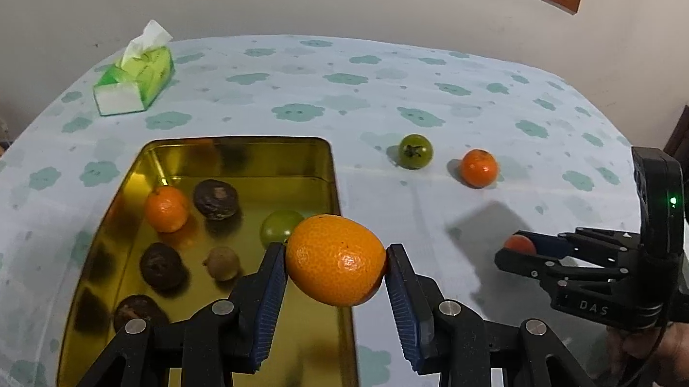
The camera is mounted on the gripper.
If the green fruit at column 415, row 150 started tipping sideways toward the green tissue pack, which side of the green fruit at column 415, row 150, right or left as the camera sees it, would need a brace?
Options: right | left
left

Suppose an object were set at the exact midpoint of the green fruit at column 415, row 150 and the green tissue pack. Would it show up right of the green fruit at column 415, row 150 in the image?
Options: yes | no
no

